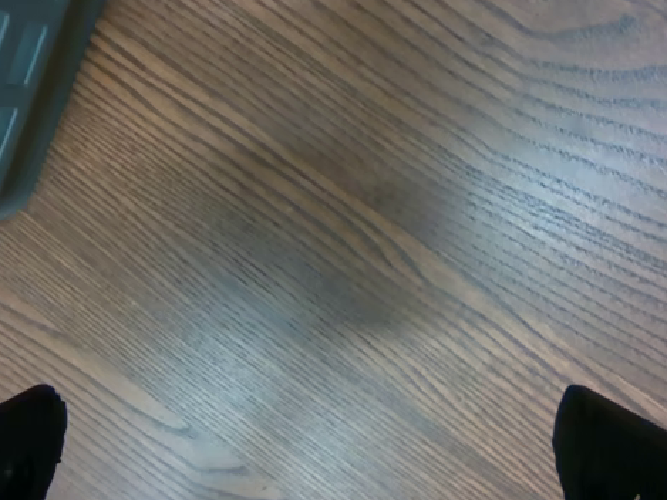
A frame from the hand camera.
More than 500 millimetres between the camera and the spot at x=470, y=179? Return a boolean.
false
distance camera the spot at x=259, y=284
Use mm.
Somewhere near 241 millimetres.
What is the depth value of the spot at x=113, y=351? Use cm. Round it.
26 centimetres from the camera.
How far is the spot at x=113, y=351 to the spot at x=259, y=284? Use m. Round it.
About 0.10 metres apart.
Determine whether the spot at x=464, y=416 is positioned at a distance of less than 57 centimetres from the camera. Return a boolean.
true
